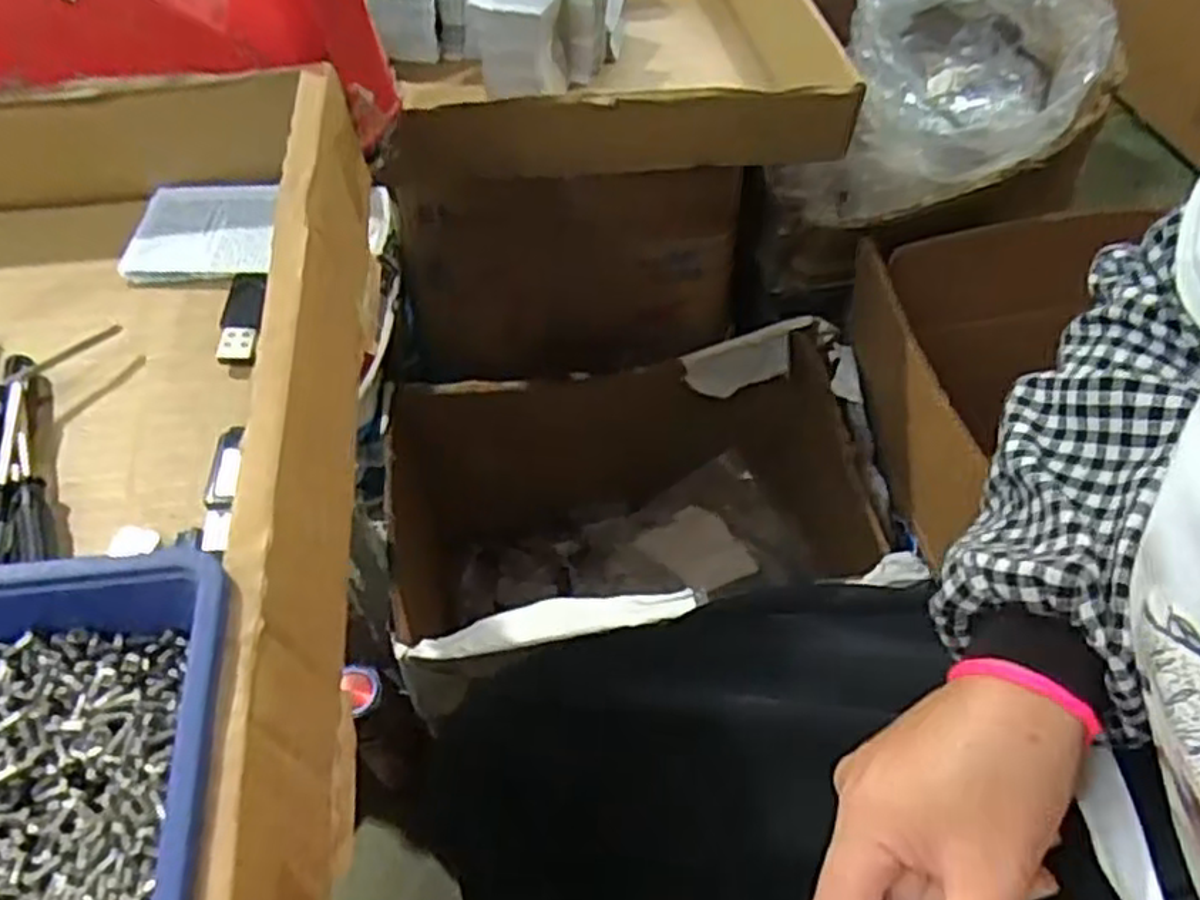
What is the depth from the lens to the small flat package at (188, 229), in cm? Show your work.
Edge pixels: (120, 256), (272, 251)
Real size parallel to the image plane ≈ 6.1 cm
Size in the image = sqrt((272 - 120)^2 + (256 - 251)^2) = 152 px
Focal length ≈ 890 px
Distance from the camera = focal length * real size / size in the image = 890 * 6.1 / 152 = 35.7 cm
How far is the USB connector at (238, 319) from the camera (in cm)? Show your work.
Edge pixels: (248, 273), (234, 364)
Real size parallel to the image plane ≈ 3.5 cm
Size in the image = sqrt((248 - 234)^2 + (364 - 273)^2) = 92 px
Distance from the camera = focal length * real size / size in the image = 890 * 3.5 / 92 = 33.9 cm
